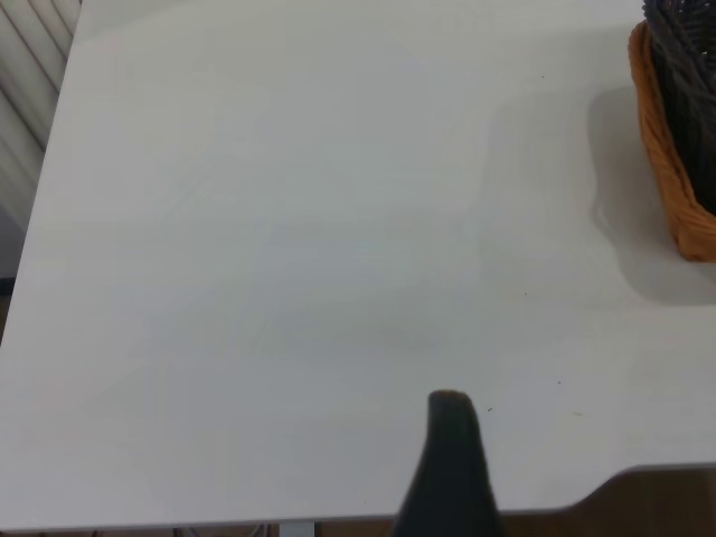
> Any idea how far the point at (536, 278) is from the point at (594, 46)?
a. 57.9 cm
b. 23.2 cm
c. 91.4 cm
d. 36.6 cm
b
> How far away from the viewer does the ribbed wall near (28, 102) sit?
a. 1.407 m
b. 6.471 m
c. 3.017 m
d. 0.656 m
d
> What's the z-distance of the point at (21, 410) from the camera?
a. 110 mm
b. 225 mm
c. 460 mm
c
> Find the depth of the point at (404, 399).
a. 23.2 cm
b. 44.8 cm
b
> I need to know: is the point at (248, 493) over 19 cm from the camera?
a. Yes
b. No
a
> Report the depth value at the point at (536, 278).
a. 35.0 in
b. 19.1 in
b
